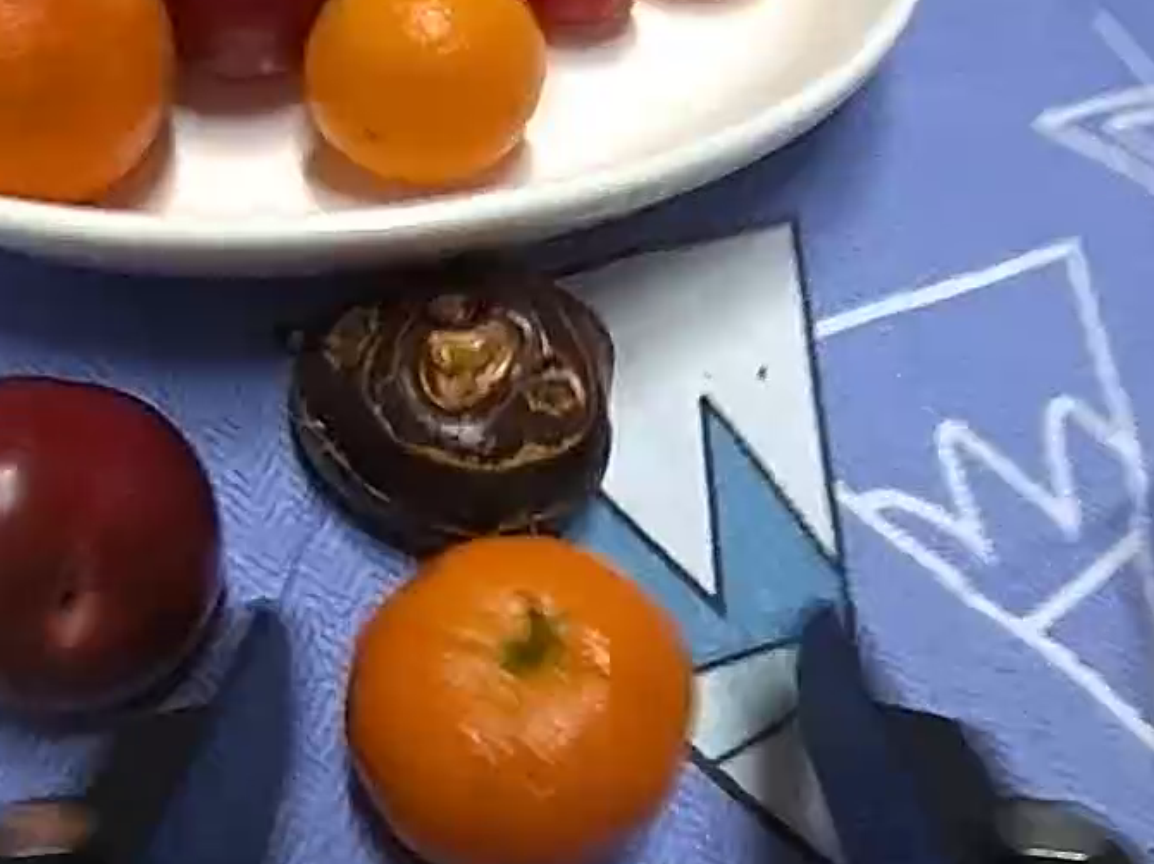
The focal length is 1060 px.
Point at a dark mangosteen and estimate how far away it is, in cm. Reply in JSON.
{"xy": [453, 403], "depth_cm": 12.9}
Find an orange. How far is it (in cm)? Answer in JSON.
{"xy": [522, 708], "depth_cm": 10.0}
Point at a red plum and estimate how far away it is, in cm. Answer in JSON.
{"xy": [52, 544], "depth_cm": 9.9}
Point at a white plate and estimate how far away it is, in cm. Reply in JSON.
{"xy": [781, 93], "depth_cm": 16.0}
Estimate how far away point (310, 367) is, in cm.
13.6
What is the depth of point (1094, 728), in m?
0.13
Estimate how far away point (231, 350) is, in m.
0.15
